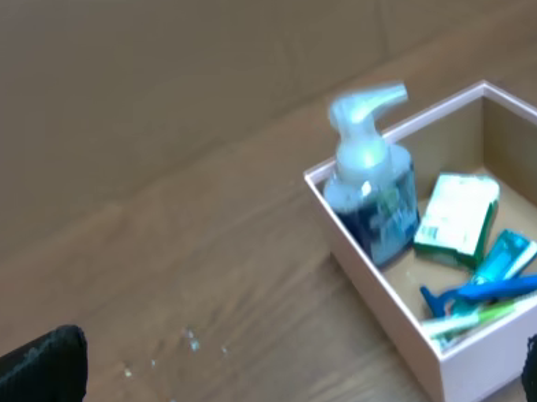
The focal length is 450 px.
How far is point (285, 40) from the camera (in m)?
0.572
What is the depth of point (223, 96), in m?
0.578
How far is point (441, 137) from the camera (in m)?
0.409
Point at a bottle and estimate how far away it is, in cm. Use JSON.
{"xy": [370, 183], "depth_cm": 33.6}
